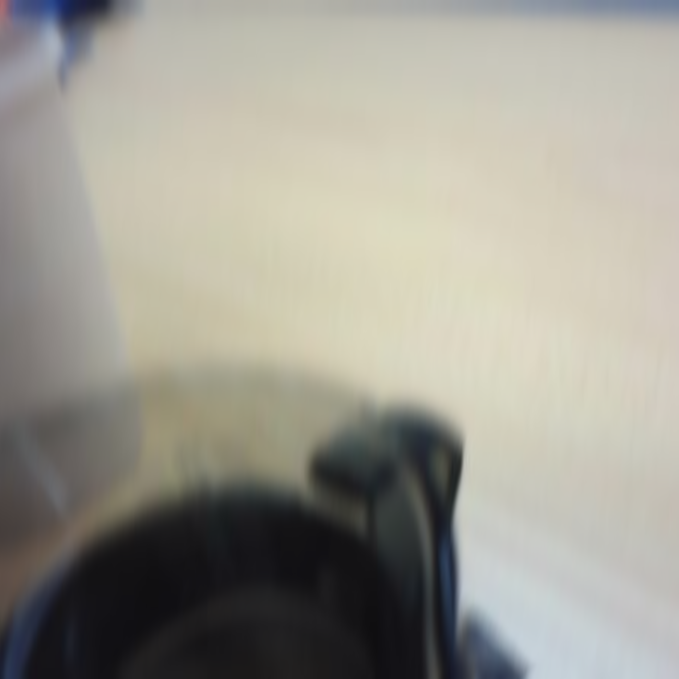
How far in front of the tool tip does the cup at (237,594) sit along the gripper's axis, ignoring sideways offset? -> Approx. 34 mm.
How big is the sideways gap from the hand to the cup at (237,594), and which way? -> 7 mm to the left.
